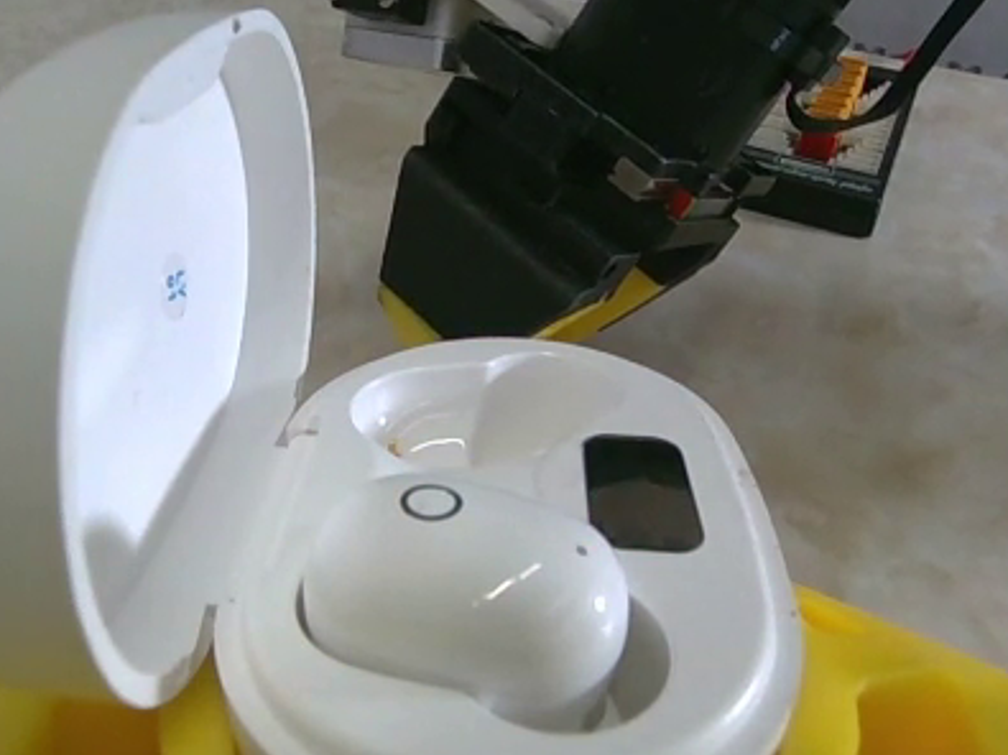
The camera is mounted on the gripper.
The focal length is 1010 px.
What's the depth to the rounded white earbud (cm)? -> 6.2 centimeters
Let me know the length of the rounded white earbud. (in cm) -> 2.1 centimeters
For this image, determine the depth of the lid. (in cm) -> 7.0 centimeters
